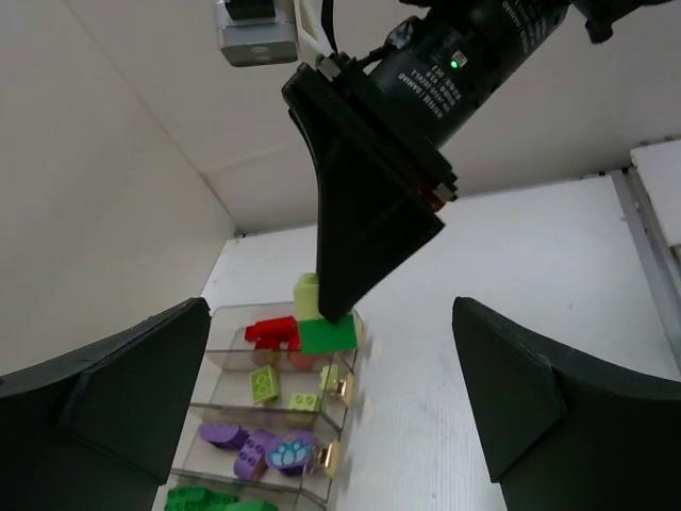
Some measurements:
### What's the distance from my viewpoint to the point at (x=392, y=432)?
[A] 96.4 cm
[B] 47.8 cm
B

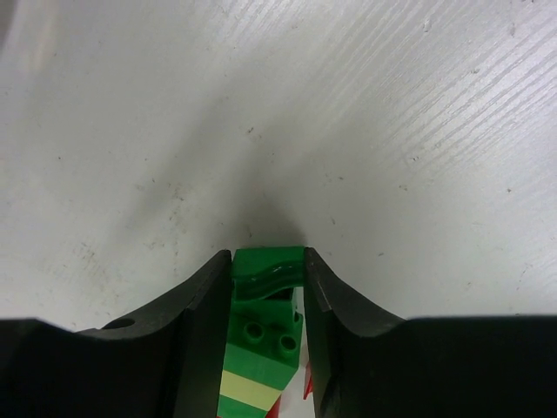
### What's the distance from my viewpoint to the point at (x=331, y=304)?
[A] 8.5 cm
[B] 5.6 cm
A

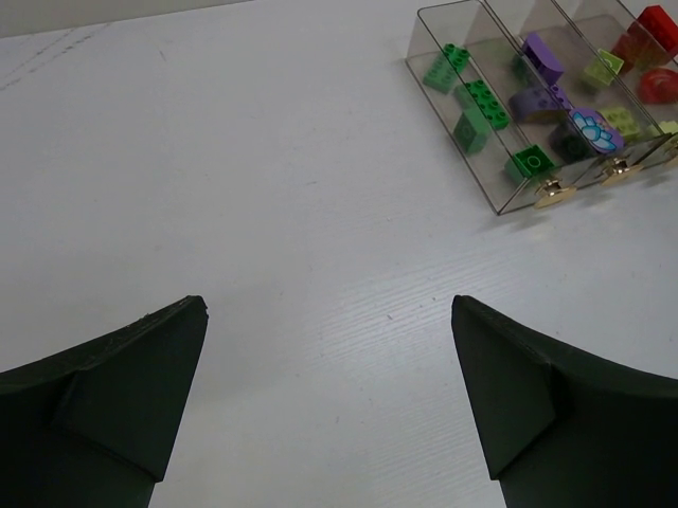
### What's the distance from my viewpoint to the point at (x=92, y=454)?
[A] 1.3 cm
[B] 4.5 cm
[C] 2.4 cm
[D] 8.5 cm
D

